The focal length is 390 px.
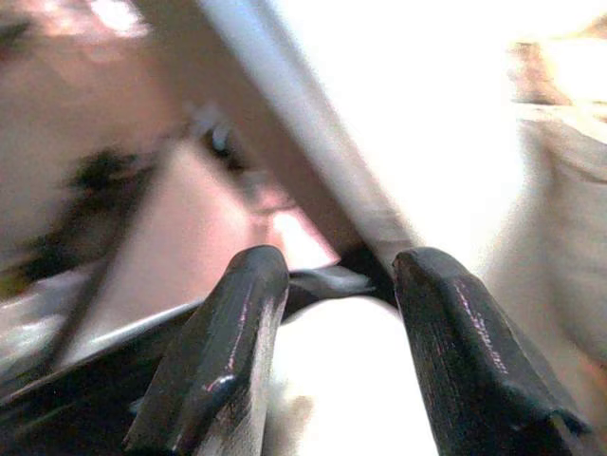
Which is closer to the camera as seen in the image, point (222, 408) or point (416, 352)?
point (222, 408)

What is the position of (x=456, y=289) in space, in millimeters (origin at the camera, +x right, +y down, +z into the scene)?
(27, 11, 70)

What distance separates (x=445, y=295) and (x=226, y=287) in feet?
0.134

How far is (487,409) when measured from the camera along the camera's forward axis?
0.057 m

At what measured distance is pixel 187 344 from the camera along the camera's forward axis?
0.064m

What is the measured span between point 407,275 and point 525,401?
0.130 ft

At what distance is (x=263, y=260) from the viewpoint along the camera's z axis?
8.5 centimetres

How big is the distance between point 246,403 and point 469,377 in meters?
0.036

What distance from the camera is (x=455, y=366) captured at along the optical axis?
0.213 feet

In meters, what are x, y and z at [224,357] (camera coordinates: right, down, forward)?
(-0.013, 0.020, 0.061)

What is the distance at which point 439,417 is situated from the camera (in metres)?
0.071

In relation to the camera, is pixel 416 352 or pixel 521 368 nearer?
pixel 521 368

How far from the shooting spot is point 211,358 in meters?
0.061

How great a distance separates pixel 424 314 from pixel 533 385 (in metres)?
0.025

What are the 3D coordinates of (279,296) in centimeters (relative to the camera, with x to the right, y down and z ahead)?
(-0.6, 1.5, 8.5)

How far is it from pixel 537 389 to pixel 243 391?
4.3 centimetres

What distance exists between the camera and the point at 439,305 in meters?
0.070

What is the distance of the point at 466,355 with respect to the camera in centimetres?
6.2

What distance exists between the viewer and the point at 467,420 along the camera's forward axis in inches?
2.44

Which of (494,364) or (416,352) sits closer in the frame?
(494,364)
